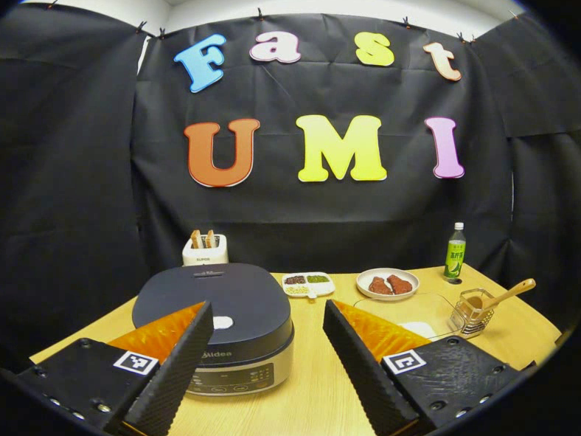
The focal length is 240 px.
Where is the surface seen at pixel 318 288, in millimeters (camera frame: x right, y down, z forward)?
(86, 237, 667)

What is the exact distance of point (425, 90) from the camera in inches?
30.13

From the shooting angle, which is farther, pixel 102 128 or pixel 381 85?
pixel 381 85

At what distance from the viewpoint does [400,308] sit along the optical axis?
0.524 m

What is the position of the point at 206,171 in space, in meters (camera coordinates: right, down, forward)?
(-0.331, -0.205, 0.862)

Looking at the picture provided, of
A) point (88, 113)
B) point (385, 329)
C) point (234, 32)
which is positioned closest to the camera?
point (385, 329)

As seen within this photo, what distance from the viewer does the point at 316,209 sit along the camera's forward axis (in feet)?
2.899

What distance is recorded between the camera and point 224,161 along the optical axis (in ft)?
2.826

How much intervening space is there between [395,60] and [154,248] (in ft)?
4.793

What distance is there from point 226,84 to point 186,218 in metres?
0.667

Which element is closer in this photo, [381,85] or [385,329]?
[385,329]

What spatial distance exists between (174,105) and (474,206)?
143.0 centimetres

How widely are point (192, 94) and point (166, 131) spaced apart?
219 millimetres

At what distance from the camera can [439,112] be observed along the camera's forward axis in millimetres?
771

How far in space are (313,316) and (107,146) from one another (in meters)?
0.999

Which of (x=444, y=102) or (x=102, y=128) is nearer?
(x=102, y=128)

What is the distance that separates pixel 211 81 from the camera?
31.92 inches

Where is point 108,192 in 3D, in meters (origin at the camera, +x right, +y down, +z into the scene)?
(-0.718, -0.100, 0.717)

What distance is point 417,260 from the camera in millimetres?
888

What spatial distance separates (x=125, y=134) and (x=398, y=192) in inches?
45.86

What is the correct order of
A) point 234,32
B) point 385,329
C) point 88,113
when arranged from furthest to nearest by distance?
point 234,32
point 88,113
point 385,329

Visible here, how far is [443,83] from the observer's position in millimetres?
744

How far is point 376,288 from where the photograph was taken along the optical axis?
2.058ft
